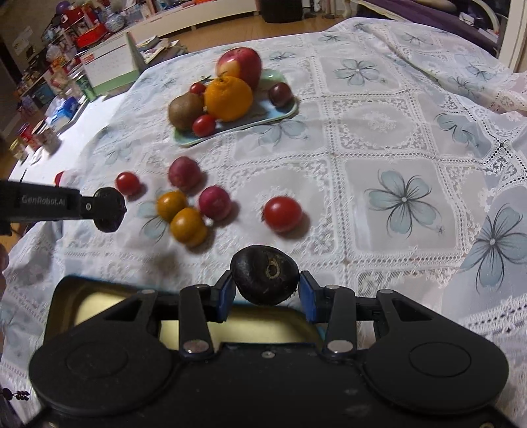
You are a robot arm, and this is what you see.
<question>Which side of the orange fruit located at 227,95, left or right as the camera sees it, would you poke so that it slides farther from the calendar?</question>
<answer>left</answer>
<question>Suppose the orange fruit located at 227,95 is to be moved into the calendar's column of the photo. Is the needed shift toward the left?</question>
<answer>yes</answer>
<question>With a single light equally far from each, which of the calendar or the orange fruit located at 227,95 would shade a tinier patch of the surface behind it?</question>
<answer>the orange fruit</answer>
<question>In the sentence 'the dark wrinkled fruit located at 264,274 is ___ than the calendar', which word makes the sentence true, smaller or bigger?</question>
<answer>smaller</answer>
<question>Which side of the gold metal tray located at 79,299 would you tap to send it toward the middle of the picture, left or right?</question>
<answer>left</answer>
